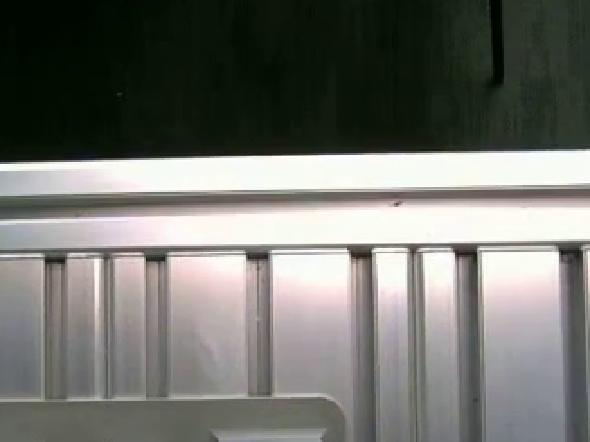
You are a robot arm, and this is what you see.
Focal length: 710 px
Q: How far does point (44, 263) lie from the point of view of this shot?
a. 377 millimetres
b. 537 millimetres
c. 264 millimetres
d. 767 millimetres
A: c
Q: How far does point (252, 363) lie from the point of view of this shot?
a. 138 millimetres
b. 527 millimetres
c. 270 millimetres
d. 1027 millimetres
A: c
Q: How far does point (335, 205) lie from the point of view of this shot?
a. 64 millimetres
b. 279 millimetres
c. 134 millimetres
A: b
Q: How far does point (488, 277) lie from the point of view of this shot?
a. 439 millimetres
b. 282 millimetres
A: b
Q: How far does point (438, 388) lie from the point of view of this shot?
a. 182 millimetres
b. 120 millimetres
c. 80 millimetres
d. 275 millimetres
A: d
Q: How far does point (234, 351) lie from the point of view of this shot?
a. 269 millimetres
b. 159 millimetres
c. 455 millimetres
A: a
